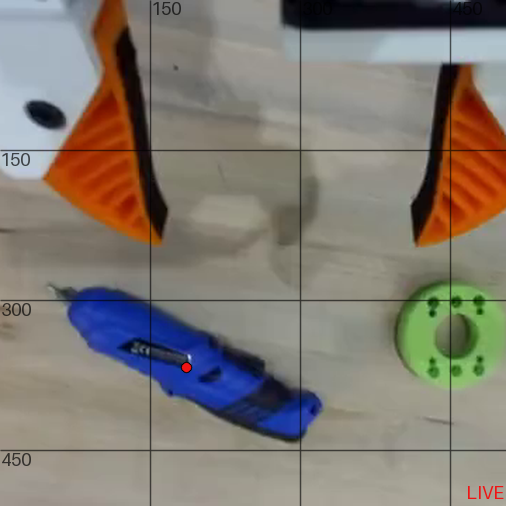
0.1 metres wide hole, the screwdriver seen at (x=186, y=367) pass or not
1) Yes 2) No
1)
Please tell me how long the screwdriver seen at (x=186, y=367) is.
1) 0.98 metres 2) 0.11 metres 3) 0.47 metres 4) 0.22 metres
4)
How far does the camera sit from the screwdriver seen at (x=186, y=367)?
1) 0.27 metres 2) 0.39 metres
2)
